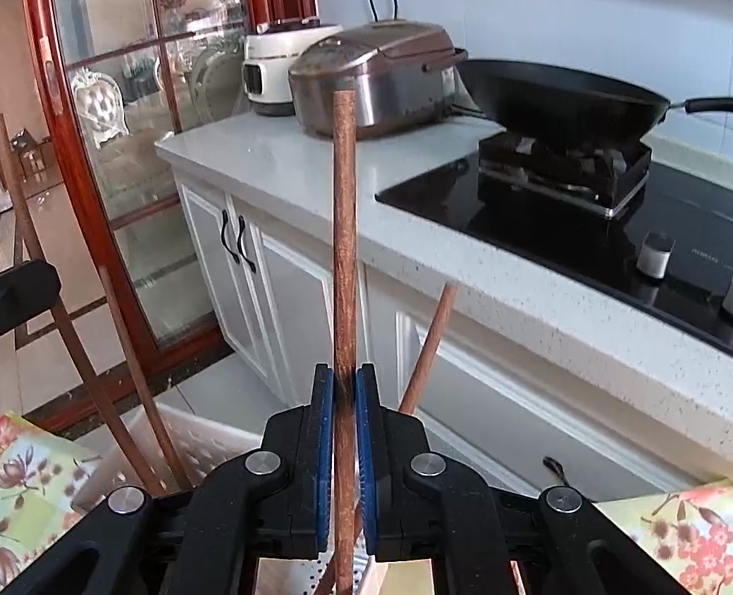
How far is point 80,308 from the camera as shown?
182.5 centimetres

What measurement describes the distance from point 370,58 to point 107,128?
818 mm

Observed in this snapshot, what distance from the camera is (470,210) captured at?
0.502 m

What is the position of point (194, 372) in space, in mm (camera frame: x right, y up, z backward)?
(-600, -269, -1430)

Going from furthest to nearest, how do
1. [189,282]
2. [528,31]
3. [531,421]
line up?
[189,282] → [528,31] → [531,421]

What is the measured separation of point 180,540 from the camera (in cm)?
6.4

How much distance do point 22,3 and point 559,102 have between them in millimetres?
1228

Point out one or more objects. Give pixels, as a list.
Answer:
- white holder [213, 453]

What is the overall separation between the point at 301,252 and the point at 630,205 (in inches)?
19.55

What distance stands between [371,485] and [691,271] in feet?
1.476

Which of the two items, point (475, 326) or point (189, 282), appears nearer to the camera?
point (475, 326)

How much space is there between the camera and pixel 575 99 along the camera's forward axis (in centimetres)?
39.3

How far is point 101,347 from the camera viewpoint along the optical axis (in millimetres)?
1574

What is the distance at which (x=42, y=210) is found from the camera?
311.3 centimetres

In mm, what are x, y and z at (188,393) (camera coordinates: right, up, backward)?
(-595, -330, -1353)

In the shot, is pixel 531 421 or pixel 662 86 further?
pixel 662 86

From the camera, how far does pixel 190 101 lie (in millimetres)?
1162

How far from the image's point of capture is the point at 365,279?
571 millimetres
